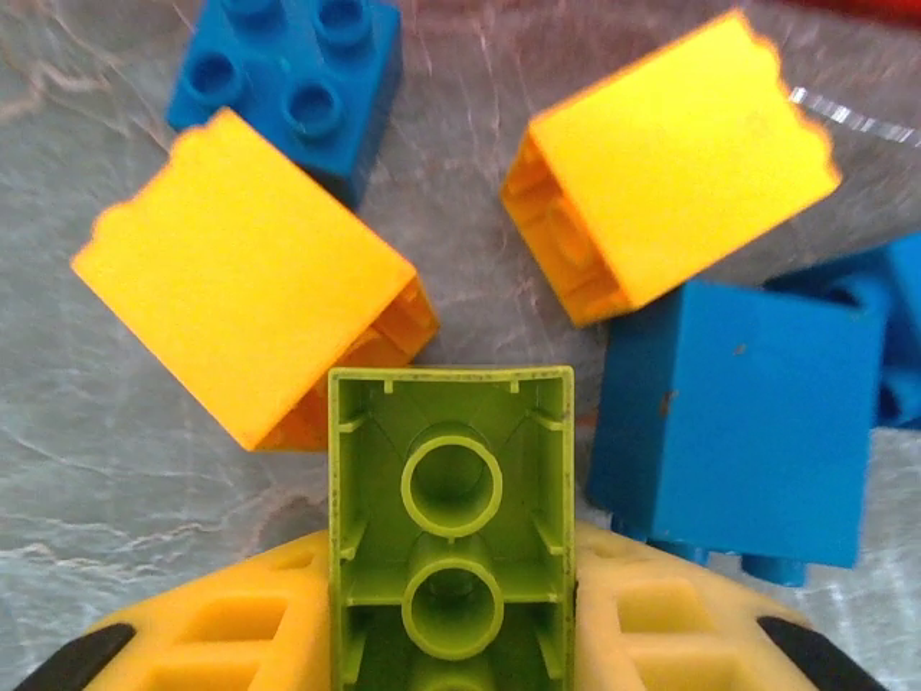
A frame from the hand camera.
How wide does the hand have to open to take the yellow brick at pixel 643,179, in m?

About 0.032 m

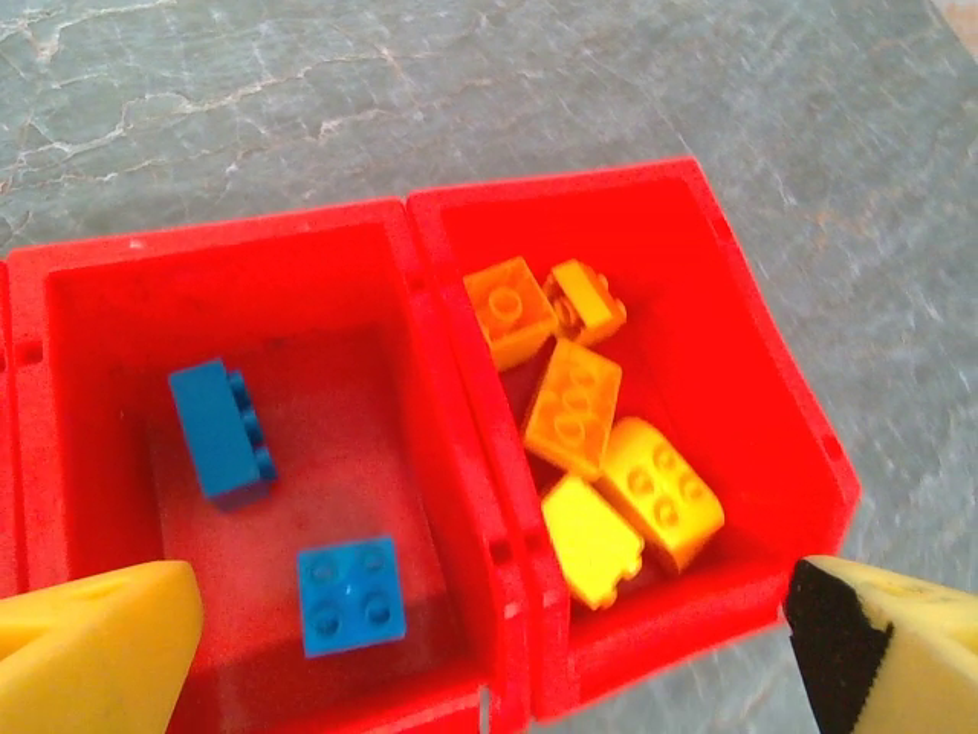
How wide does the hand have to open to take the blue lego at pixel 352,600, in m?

About 0.031 m

